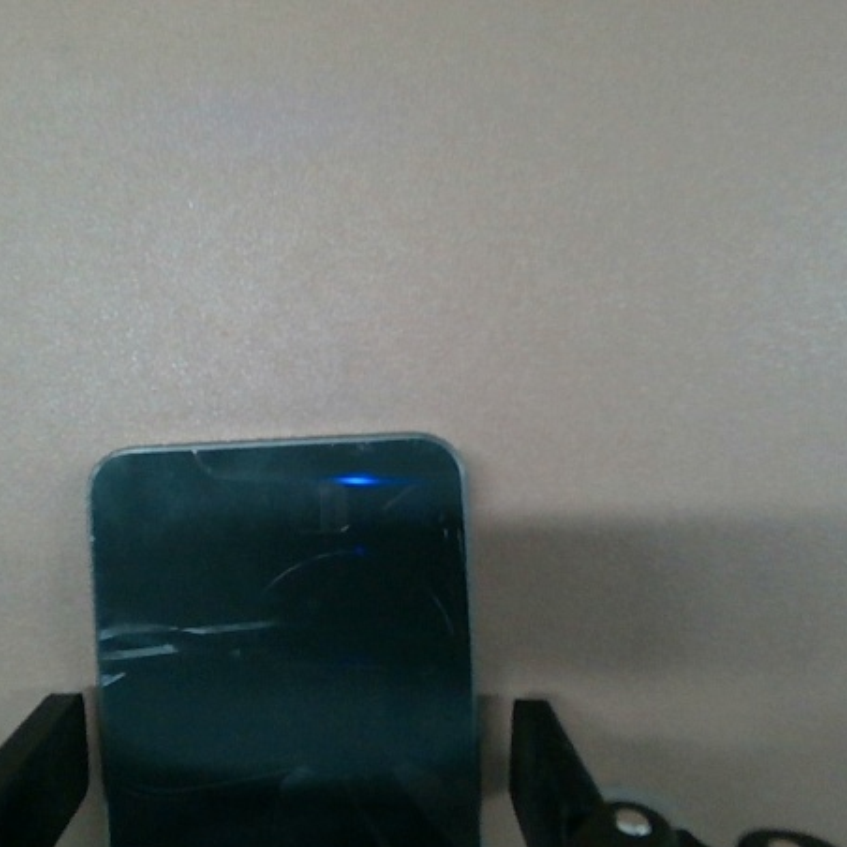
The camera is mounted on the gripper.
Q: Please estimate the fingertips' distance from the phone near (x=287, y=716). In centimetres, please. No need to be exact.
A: The gap is 3 centimetres.
